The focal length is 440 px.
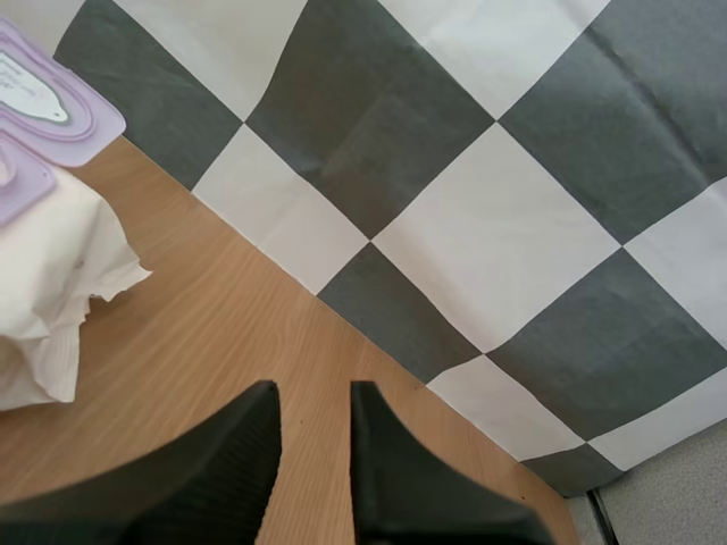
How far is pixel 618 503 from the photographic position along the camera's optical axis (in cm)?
48.4

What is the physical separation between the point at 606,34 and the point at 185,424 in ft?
1.217

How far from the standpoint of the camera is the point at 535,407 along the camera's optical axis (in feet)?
1.494

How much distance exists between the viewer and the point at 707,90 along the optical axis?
303 mm

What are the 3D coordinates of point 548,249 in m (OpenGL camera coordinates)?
(0.155, 0.024, -0.373)

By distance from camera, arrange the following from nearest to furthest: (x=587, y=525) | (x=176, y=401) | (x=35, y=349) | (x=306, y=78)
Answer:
(x=35, y=349) → (x=176, y=401) → (x=306, y=78) → (x=587, y=525)

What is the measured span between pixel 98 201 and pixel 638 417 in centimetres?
49.5

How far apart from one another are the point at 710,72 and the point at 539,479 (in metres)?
0.442

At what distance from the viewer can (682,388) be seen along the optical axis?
1.356 feet

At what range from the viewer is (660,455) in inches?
18.74

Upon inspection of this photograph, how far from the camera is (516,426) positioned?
479 millimetres

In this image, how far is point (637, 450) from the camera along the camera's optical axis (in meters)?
0.460

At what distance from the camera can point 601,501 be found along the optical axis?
502 mm

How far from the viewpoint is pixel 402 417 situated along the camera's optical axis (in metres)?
0.413

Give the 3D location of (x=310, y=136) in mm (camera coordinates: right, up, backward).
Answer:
(-47, 120, -376)

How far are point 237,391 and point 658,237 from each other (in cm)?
35.2

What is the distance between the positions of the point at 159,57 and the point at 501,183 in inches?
12.09

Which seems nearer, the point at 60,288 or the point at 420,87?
the point at 60,288

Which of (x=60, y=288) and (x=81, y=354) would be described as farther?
(x=81, y=354)

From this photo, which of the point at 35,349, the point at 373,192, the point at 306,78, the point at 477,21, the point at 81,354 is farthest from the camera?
the point at 373,192

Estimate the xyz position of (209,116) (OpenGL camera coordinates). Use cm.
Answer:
(-13.9, 14.3, -38.9)

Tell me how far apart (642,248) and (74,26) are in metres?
0.512

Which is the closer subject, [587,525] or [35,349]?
[35,349]
